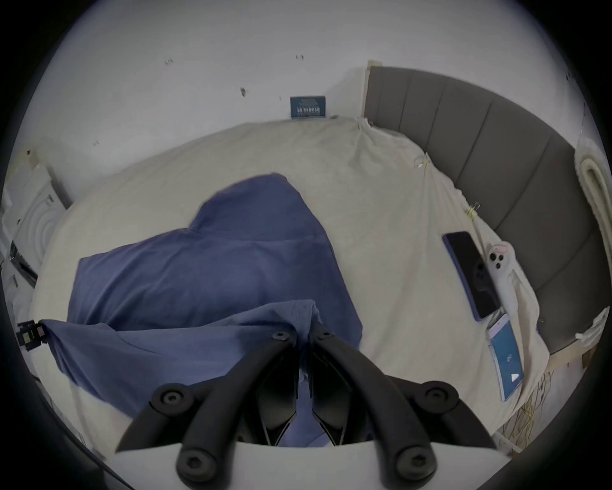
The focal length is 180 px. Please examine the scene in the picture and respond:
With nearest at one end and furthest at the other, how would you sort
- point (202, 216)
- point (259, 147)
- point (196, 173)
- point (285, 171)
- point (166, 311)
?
point (166, 311)
point (202, 216)
point (285, 171)
point (196, 173)
point (259, 147)

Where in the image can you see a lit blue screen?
[506, 360]

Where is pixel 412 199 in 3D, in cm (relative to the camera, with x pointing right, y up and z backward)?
(21.3, 9.2, -31.7)

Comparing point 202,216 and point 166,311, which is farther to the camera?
point 202,216

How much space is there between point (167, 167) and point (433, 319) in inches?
32.32

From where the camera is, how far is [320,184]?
1.152 ft

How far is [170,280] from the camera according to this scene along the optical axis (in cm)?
22.6

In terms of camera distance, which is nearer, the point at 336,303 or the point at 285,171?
the point at 336,303

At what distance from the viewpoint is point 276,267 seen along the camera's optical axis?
239 mm

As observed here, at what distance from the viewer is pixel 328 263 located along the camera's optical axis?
241mm

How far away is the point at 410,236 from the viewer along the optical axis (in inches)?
10.47

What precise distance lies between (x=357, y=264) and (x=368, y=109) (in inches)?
31.66

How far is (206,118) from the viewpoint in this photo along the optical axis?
2.169 feet

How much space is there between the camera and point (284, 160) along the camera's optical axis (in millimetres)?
423

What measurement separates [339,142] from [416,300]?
1.596 ft

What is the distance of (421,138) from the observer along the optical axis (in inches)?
16.51

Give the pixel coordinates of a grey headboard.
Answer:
(480, 139)

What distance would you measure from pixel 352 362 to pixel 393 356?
15.9 centimetres

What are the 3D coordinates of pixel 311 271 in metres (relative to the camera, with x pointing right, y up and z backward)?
(0.007, -0.034, -0.234)
